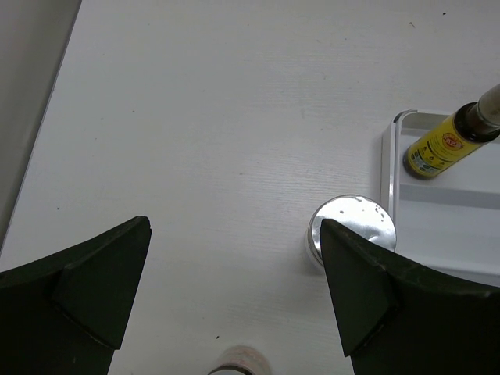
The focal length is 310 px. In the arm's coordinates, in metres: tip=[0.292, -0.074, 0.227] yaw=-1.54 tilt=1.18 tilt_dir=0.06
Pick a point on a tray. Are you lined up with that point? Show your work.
Tray: at (445, 216)
Going straight down, the gripper lands at: (256, 258)
Gap right in the picture ≈ 0.211 m
Gap up in the picture ≈ 0.042 m
Picture right, in the arm's axes = (cos(yaw), sin(yaw)) = (cos(-1.54), sin(-1.54)) = (0.031, -1.000)
Picture up, in the arm's axes = (-sin(yaw), cos(yaw)) = (1.000, 0.031)
Move = gap right × picture right + gap up × picture up = 0.211 × (0.031, -1.000) + 0.042 × (1.000, 0.031) = (0.049, -0.210) m
Goal = tip + move = (0.292, -0.074) + (0.049, -0.210) = (0.341, -0.284) m
Distance to move = √(0.049² + (-0.210)²) = 0.216 m
Lined up (within 0.02 m)? 0.216 ≥ 0.02, so no
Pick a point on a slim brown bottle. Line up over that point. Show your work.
Slim brown bottle: at (473, 126)
Going straight down, the gripper lands at: (256, 258)
Gap right in the picture ≈ 0.180 m
Gap up in the picture ≈ 0.091 m
Picture right, in the arm's axes = (cos(yaw), sin(yaw)) = (cos(-1.54), sin(-1.54)) = (0.031, -1.000)
Picture up, in the arm's axes = (-sin(yaw), cos(yaw)) = (1.000, 0.031)
Move = gap right × picture right + gap up × picture up = 0.180 × (0.031, -1.000) + 0.091 × (1.000, 0.031) = (0.097, -0.177) m
Goal = tip + move = (0.292, -0.074) + (0.097, -0.177) = (0.389, -0.251) m
Distance to move = √(0.097² + (-0.177)²) = 0.202 m
Lined up before the move (within 0.02 m)? 0.202 ≥ 0.02, so no
